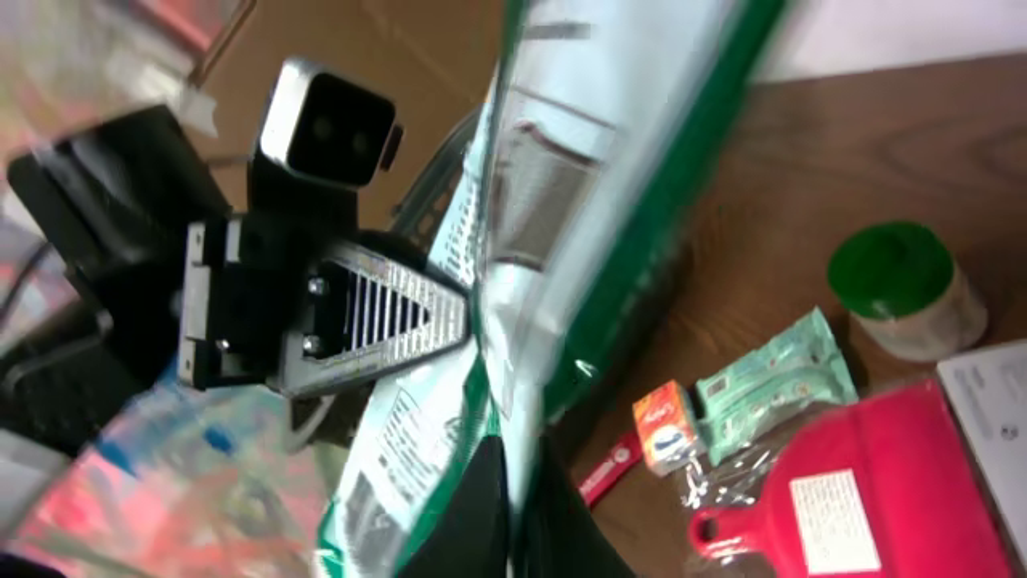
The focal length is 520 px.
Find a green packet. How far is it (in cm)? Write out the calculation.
Position in the image: (790, 374)
Endpoints: (705, 414), (839, 353)
Size in pixels = √((839 - 705)² + (414 - 353)²) = 147 px
Real size ≈ 11.9 cm
Depth = focal length × real size / size in pixels = 520 × 11.9 / 147 = 42.1 cm
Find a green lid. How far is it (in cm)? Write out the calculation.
Position in the image: (889, 270)
Endpoints: (863, 230), (917, 311)
Size in pixels = √((917 - 863)² + (311 - 230)²) = 97 px
Real size ≈ 6.4 cm
Depth = focal length × real size / size in pixels = 520 × 6.4 / 97 = 34.3 cm
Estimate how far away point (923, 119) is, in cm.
47.9
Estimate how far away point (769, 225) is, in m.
0.558
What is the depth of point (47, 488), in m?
0.256
